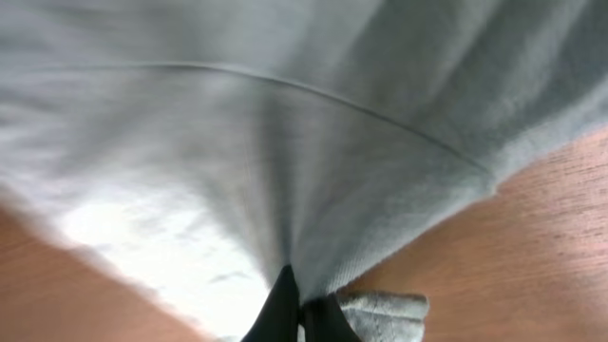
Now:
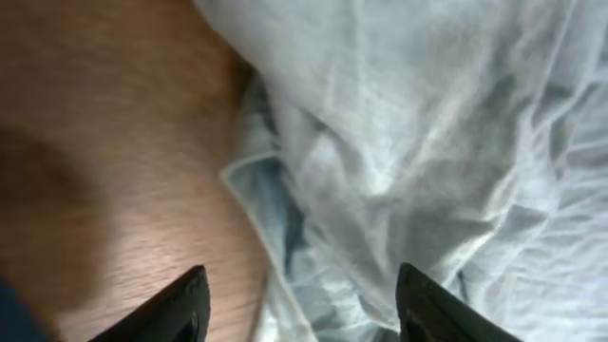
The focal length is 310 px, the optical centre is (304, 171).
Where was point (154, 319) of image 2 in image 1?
on the gripper
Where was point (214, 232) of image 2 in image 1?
out of view
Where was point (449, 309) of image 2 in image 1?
on the gripper
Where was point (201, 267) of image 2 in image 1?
on the gripper
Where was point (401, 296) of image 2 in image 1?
on the gripper
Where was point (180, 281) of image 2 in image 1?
on the gripper
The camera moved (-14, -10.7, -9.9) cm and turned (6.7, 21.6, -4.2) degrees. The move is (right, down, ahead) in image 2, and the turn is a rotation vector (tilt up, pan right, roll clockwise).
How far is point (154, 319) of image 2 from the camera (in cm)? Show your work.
Match in image 1: it moves with the camera, so can't triangulate
Depth: about 6.3 cm
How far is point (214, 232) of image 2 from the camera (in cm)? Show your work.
Match in image 1: out of view, so can't triangulate
Depth: about 12.7 cm
